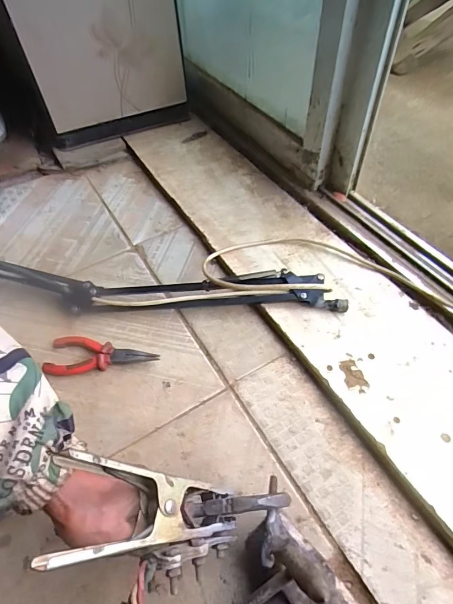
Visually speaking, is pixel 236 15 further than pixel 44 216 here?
Yes

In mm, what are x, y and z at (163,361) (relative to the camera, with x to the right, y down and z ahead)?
(-82, 77, 483)

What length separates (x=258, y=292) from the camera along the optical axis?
514mm

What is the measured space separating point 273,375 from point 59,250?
1.320 ft

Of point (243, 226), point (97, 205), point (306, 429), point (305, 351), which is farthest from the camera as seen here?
point (97, 205)

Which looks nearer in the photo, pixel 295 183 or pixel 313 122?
pixel 313 122

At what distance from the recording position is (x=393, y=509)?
0.375m

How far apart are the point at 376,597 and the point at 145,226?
56.8 centimetres

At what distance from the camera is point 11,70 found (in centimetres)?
82.0

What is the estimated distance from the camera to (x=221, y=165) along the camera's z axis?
27.76 inches

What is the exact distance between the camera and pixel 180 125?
771 millimetres

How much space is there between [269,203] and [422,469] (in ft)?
1.466

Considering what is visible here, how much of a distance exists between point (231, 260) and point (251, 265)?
0.103 feet

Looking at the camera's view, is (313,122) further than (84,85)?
No

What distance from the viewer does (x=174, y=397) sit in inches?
17.91

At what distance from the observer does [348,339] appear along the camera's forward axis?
1.588ft

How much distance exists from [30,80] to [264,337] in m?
0.759

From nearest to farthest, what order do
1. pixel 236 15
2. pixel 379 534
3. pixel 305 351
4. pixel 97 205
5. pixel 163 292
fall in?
pixel 379 534 → pixel 305 351 → pixel 163 292 → pixel 97 205 → pixel 236 15

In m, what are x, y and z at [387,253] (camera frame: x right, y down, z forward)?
(0.240, -0.072, 0.557)

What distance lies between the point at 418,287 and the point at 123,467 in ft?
1.444

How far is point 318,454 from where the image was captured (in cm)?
40.8

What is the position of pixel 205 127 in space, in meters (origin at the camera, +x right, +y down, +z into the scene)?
(-0.043, -0.353, 0.756)

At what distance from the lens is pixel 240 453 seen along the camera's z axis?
0.410 meters
